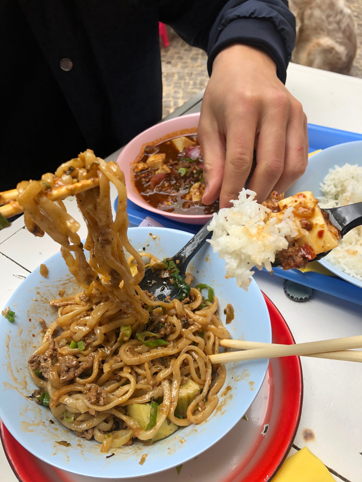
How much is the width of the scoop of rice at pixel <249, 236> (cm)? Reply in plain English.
The true width of the scoop of rice at pixel <249, 236> is 5.0 cm.
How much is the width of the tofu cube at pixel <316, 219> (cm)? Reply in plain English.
The true width of the tofu cube at pixel <316, 219> is 2.5 cm.
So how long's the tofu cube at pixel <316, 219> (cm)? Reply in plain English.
The object referred to as the tofu cube at pixel <316, 219> is roughly 4.4 cm long.
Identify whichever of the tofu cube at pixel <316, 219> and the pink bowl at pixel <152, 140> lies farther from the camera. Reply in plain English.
Measured from the camera, the farther of the tofu cube at pixel <316, 219> and the pink bowl at pixel <152, 140> is the pink bowl.
